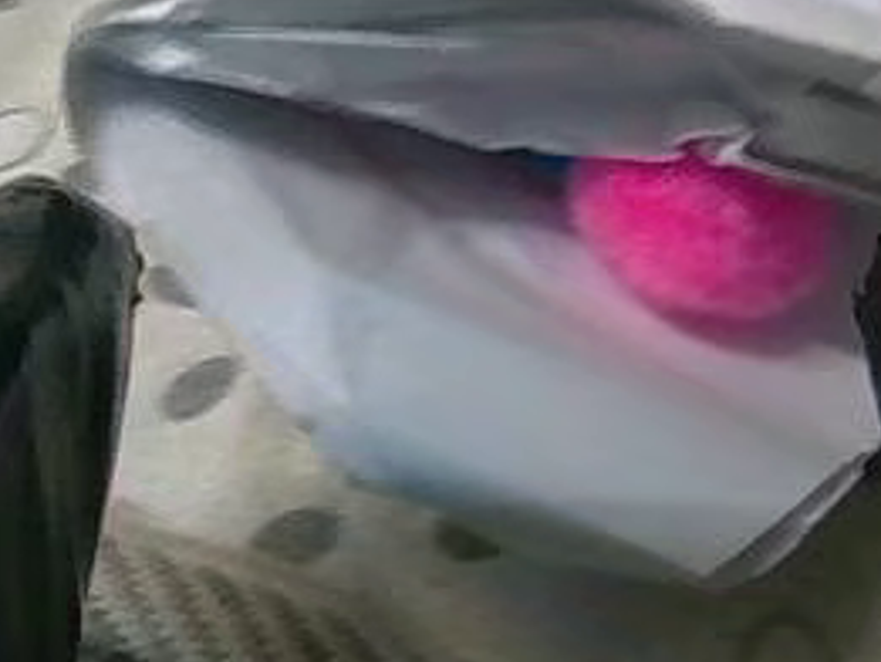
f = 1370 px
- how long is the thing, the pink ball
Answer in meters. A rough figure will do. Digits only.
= 0.02
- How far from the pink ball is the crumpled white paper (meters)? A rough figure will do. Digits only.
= 0.01
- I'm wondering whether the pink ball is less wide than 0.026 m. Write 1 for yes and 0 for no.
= 1
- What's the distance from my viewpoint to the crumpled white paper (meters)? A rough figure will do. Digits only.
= 0.10
